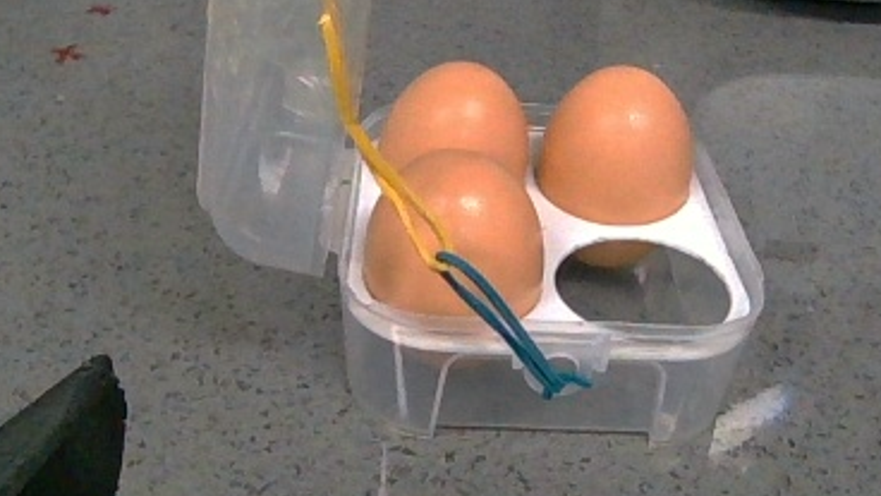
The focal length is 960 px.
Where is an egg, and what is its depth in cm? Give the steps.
Pixel: (616, 152)
Edges: (604, 224), (636, 67)
Size in the image = sqrt((636 - 604)^2 + (224 - 67)^2) = 160 px
Physical size: about 4.5 cm
Distance = focal length * physical size / size in the image = 960 * 4.5 / 160 = 27.0 cm
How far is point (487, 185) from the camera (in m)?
0.22
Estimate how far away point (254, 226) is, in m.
0.20
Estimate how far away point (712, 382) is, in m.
0.22
